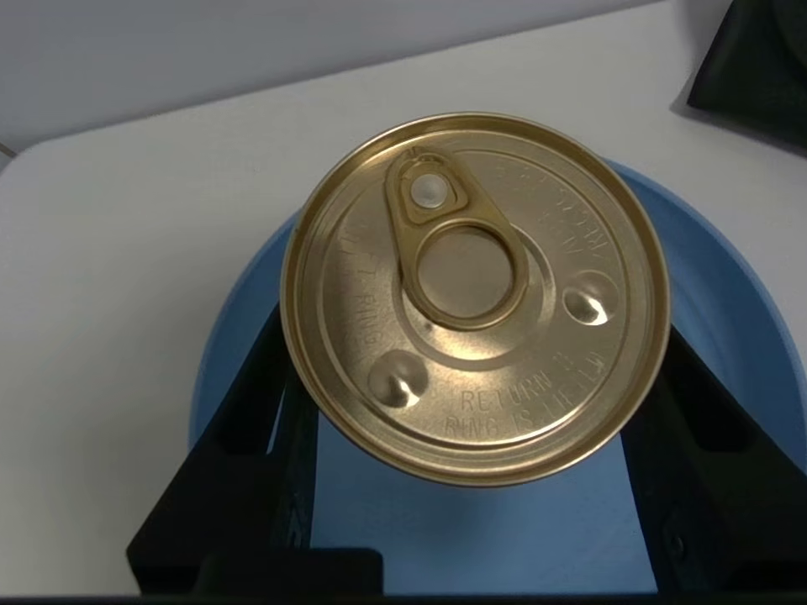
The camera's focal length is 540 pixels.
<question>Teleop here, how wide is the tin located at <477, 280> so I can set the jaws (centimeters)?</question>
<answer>6.8 centimeters</answer>
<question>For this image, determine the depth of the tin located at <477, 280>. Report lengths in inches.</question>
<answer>3.7 inches</answer>
